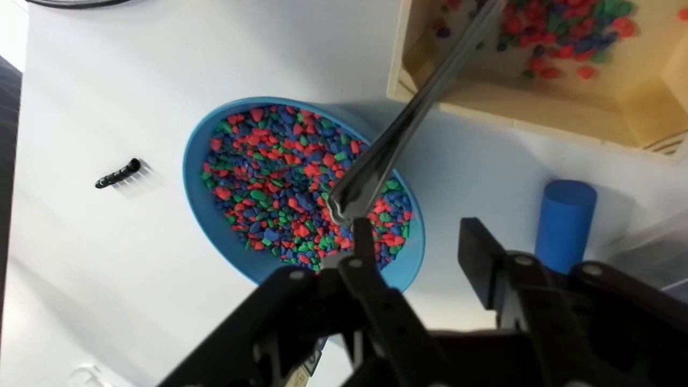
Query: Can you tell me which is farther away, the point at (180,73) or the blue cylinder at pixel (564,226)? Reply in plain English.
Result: Of the point at (180,73) and the blue cylinder at pixel (564,226), the one sitting further away is the point at (180,73).
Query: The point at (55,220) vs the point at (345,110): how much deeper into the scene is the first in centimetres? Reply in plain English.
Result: Depth-wise, the point at (55,220) exceeds the point at (345,110) by 24.2 cm.
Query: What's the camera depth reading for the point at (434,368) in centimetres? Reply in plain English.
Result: The point at (434,368) has a depth from the camera of 7.3 cm.
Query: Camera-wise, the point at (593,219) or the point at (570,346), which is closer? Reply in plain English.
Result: In the depth comparison of the point at (593,219) and the point at (570,346), the closer one is the point at (570,346).
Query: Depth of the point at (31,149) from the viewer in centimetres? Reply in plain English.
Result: From the viewpoint of this photo, the point at (31,149) is 44.2 cm away.
